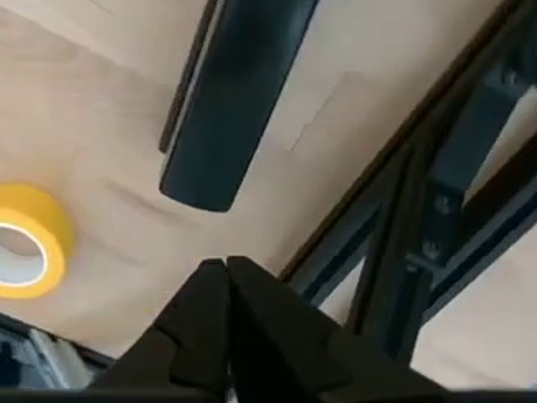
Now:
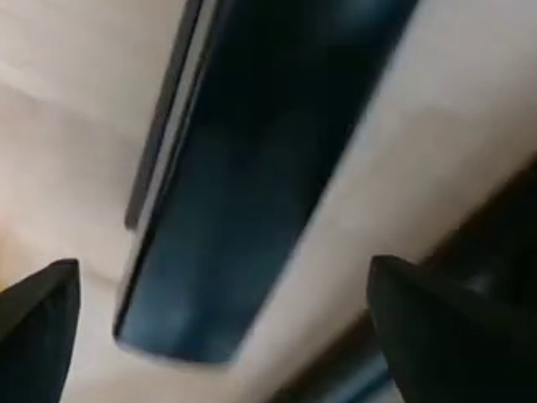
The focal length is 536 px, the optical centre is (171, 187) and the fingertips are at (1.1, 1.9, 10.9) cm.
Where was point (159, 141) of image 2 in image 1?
[188, 80]
